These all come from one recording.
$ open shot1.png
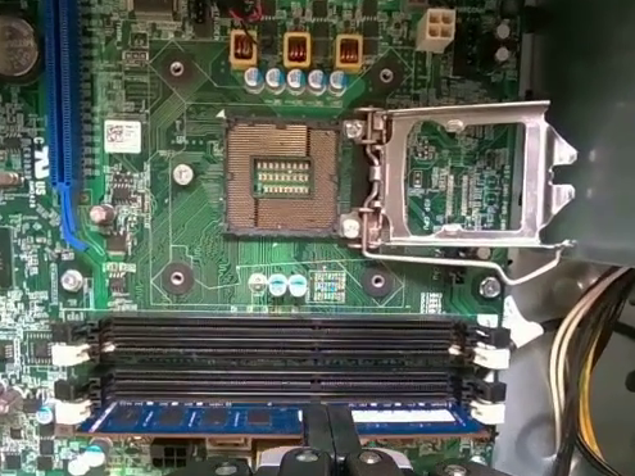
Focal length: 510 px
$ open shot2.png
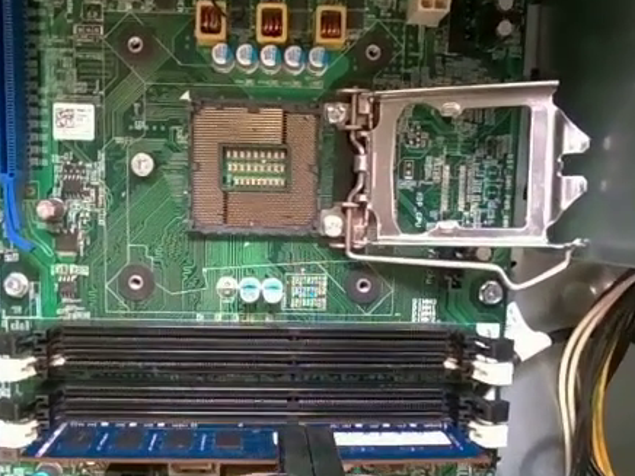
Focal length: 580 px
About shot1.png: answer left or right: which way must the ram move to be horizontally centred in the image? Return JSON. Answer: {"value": "right"}
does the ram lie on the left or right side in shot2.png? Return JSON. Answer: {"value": "left"}
